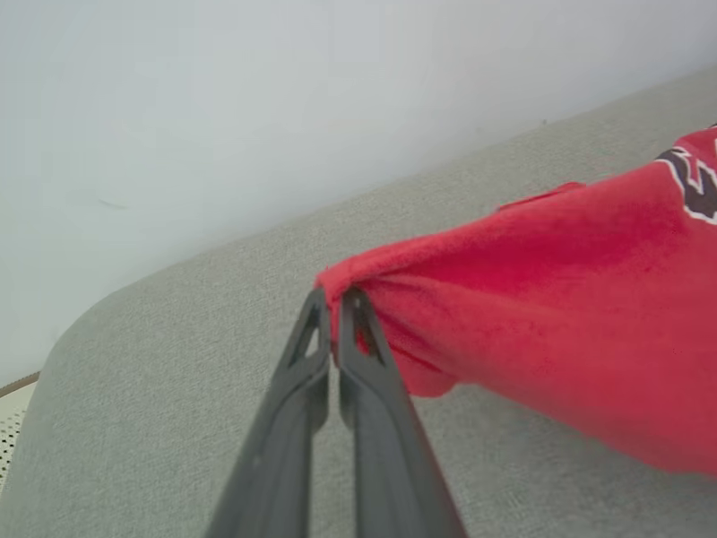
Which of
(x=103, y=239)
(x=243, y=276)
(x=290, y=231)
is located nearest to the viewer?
(x=243, y=276)

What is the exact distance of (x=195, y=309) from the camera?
0.984ft

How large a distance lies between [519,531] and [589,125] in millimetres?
340

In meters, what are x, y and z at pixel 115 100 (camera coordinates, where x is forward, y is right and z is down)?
(0.361, -0.213, -0.147)

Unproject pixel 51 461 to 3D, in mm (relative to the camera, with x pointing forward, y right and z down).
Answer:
(230, -181, 113)

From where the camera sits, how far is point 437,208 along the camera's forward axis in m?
0.33

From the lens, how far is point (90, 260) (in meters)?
0.45

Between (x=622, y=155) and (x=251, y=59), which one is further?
(x=251, y=59)

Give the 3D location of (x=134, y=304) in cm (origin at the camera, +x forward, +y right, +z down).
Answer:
(32.6, -17.8, 2.8)

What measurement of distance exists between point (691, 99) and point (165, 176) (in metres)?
0.48

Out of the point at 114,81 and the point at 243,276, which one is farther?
the point at 114,81

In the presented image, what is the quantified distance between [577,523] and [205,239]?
0.42 metres

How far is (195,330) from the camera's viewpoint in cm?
28.2

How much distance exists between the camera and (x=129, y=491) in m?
0.21

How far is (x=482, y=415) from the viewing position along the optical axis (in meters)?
0.20

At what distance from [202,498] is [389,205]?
0.24 metres

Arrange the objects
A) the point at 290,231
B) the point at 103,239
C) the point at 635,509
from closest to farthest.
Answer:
1. the point at 635,509
2. the point at 290,231
3. the point at 103,239

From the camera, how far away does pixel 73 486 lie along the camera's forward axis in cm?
21.5

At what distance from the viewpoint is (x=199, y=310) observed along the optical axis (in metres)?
0.30

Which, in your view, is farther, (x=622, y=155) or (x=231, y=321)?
(x=622, y=155)

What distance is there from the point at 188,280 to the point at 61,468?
6.12 inches

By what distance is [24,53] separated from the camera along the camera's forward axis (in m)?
0.32

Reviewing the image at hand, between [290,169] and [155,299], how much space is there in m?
0.20
